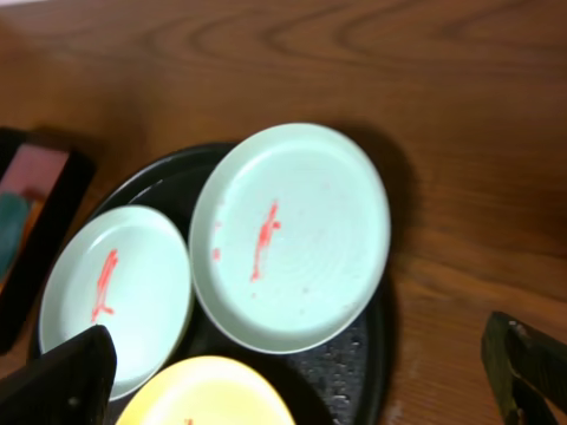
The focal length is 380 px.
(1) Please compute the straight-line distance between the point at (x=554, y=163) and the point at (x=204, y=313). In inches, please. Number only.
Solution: 12.2
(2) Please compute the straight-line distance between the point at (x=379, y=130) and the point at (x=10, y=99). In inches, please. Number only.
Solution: 23.6
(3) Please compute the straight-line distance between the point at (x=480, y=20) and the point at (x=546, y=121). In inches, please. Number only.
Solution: 4.6
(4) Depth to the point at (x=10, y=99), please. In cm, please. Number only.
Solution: 61.2
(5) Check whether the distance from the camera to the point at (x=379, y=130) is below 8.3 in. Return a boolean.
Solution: false
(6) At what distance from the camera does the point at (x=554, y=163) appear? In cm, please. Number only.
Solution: 28.2
